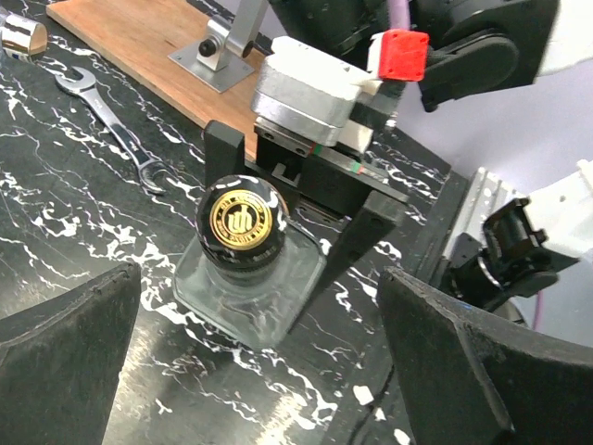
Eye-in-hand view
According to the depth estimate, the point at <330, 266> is 0.25 metres from the camera.
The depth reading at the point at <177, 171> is 0.48 metres.
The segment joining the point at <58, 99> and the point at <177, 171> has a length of 0.17 metres.
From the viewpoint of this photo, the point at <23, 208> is 0.38 metres away.
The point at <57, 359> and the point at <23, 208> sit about 0.36 metres from each other.
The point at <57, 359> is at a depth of 0.09 metres.
